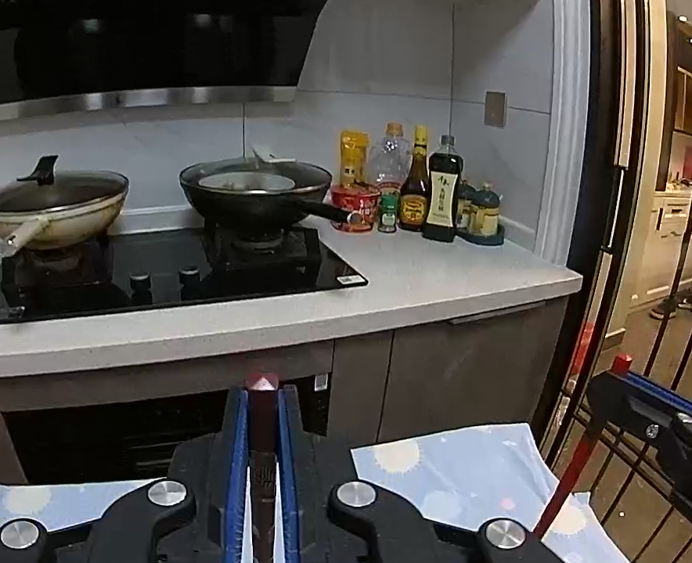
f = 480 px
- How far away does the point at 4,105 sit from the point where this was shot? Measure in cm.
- Around 86 cm.
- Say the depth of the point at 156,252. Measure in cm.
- Roughly 101 cm.
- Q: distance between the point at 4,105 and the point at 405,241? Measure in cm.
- I get 104 cm.
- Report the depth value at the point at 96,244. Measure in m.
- Close to 0.95 m.
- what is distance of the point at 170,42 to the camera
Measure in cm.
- I'd say 93 cm.
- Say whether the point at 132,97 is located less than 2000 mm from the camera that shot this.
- yes
